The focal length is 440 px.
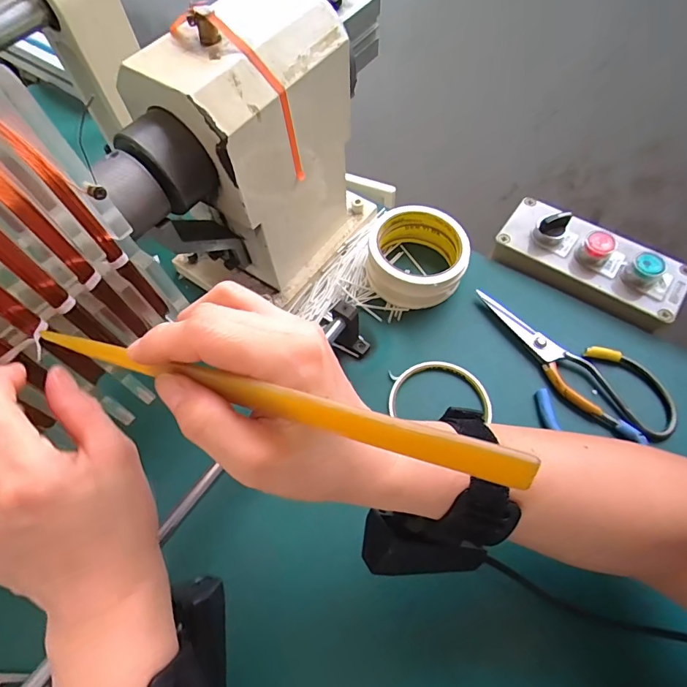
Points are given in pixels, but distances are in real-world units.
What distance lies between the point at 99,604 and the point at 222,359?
124mm

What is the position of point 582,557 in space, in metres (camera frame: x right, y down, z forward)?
(0.133, 0.119, 0.243)

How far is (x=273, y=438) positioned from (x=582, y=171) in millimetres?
993

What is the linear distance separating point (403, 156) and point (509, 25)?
0.39m

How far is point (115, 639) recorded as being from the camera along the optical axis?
187 mm

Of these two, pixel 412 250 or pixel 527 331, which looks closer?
pixel 527 331

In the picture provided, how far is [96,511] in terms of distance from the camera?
0.613 ft

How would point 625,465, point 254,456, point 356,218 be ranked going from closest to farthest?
1. point 254,456
2. point 625,465
3. point 356,218

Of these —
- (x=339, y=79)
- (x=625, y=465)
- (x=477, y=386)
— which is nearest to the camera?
(x=625, y=465)

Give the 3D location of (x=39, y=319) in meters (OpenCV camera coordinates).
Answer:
(-0.163, -0.013, 0.234)

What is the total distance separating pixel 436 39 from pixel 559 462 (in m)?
1.16

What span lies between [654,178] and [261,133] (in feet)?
2.74

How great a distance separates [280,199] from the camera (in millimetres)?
349

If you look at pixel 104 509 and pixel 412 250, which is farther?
pixel 412 250

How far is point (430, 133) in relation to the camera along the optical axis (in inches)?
46.28

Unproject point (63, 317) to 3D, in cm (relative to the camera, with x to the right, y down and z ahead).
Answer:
(-15.6, -1.4, 24.4)

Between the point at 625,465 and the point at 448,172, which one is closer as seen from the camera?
the point at 625,465

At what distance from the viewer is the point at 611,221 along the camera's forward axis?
3.025ft

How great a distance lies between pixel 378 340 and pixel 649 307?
0.25 m

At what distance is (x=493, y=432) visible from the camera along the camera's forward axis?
234 mm

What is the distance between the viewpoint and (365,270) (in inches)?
17.53

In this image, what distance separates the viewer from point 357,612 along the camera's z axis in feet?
1.11

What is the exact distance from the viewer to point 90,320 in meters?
0.25
